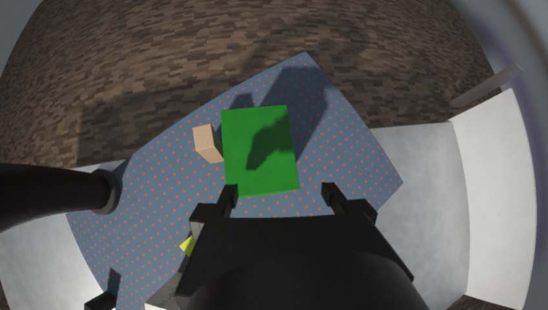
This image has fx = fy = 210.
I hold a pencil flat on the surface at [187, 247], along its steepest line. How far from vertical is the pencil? 90°
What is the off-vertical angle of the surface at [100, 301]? 0°
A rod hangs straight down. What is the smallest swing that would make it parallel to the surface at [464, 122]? 0°
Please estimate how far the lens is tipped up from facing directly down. 13°
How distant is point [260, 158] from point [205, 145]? 3.8 inches
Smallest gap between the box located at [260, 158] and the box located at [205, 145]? 0.7 inches
